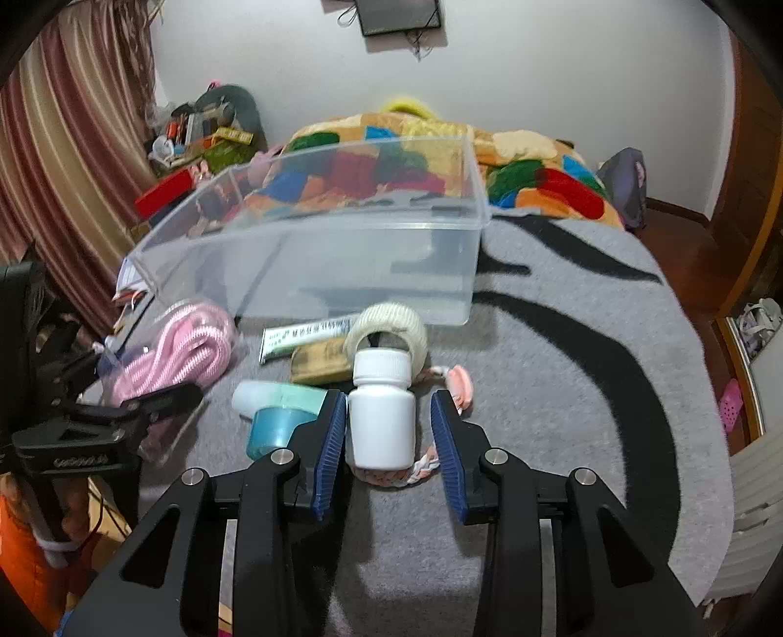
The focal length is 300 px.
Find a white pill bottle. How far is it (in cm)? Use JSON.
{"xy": [381, 405], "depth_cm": 11.5}
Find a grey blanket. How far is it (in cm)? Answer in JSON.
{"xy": [577, 346], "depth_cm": 15.0}
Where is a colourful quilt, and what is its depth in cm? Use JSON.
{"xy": [526, 169], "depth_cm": 56.5}
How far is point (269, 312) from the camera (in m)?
0.20
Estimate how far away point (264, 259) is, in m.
0.16
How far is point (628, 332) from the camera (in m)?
0.14
